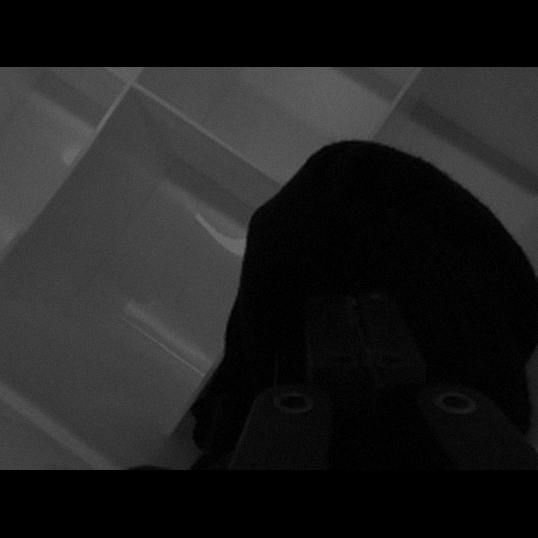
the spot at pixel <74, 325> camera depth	15.0 centimeters
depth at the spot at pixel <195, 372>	15.8 centimeters
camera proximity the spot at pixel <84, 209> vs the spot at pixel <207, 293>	the spot at pixel <84, 209>
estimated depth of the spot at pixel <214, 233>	16.4 centimeters
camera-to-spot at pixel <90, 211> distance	14.0 centimeters
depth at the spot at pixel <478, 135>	15.9 centimeters
